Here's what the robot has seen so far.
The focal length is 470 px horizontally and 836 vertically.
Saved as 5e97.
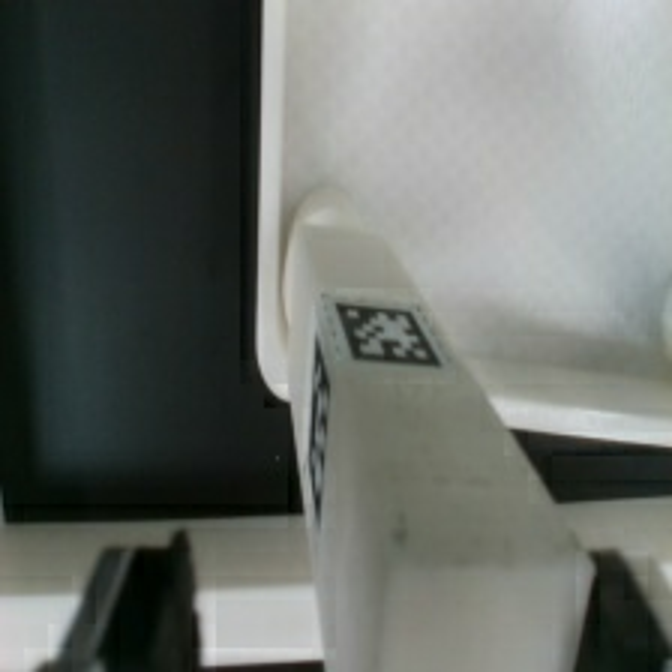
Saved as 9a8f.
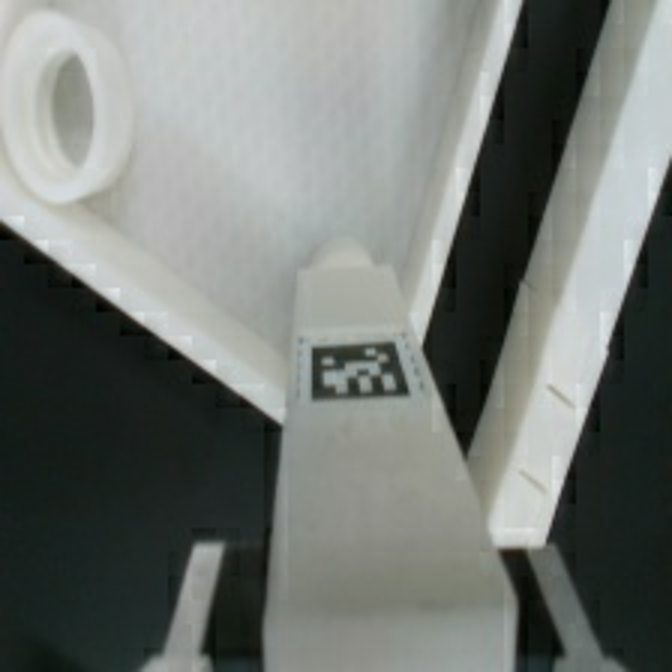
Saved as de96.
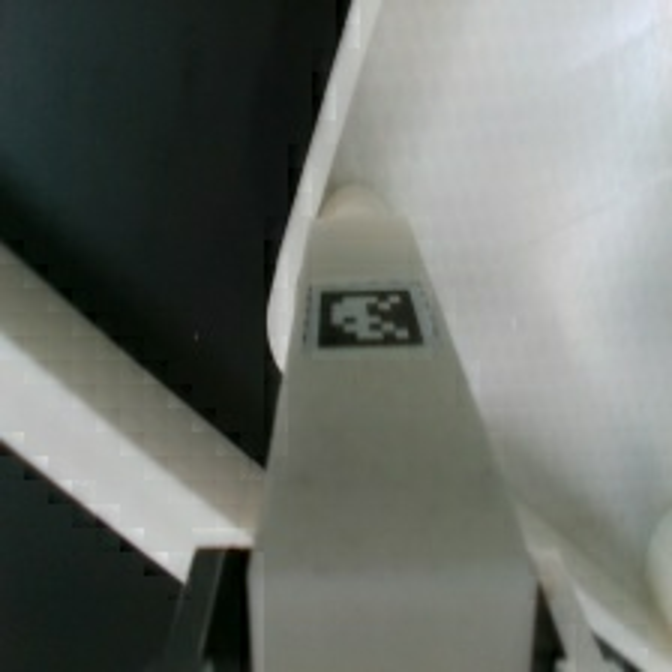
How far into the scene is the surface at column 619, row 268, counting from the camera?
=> 18.3 centimeters
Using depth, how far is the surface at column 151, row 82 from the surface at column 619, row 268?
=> 17.8 centimeters
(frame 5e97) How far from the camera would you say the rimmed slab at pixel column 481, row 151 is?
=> 18.9 centimeters
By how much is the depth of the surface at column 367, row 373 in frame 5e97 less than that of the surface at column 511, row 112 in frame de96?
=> 7.6 centimeters
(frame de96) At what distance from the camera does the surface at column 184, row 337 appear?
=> 18.4 centimeters
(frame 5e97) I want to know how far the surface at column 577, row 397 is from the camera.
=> 19.0 centimeters
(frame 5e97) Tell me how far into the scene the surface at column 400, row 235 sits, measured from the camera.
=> 19.3 centimeters
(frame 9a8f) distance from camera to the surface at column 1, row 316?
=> 18.2 centimeters
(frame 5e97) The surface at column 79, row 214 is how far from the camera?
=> 18.5 centimeters
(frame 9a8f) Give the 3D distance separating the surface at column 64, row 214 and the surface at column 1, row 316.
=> 4.7 centimeters
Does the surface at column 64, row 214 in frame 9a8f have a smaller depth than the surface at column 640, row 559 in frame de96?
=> yes
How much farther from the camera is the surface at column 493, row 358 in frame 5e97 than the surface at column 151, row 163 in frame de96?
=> 3.3 centimeters
